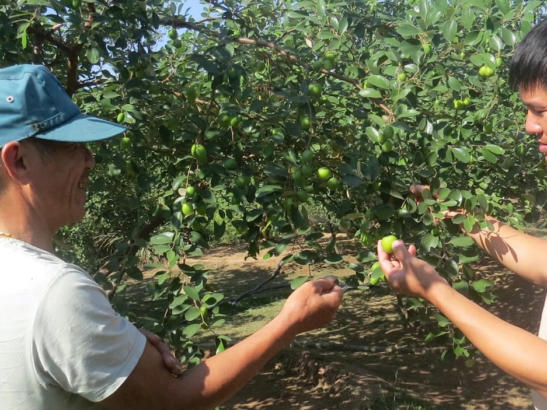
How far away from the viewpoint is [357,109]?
2.76 metres

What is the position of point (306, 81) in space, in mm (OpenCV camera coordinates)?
(126, -473, 2682)

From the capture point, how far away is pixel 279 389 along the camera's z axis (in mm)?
6284

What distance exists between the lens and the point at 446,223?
254 centimetres

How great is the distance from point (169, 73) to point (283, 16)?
65cm

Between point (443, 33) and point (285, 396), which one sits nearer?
point (443, 33)

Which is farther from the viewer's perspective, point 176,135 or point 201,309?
point 176,135

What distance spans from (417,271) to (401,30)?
3.73 ft

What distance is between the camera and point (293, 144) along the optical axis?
2935mm

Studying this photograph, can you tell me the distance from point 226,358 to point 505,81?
1.99 meters

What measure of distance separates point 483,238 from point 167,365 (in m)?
1.30

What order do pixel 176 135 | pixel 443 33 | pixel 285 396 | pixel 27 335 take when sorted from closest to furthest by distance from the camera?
pixel 27 335
pixel 443 33
pixel 176 135
pixel 285 396

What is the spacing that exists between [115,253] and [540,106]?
1.94 m

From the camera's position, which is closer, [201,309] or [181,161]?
[201,309]

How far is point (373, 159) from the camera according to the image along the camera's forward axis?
2.31 m

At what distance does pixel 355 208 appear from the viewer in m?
2.69

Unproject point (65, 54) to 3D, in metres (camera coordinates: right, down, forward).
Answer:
(-0.92, -0.67, 3.08)

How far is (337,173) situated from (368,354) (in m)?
4.80

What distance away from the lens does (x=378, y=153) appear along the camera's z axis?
8.39 ft

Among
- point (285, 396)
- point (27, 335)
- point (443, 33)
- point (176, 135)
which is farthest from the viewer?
point (285, 396)

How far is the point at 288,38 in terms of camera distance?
3.28 metres

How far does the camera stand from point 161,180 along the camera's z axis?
11.0ft

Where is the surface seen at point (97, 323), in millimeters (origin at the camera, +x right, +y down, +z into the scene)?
(-307, 207, 1227)
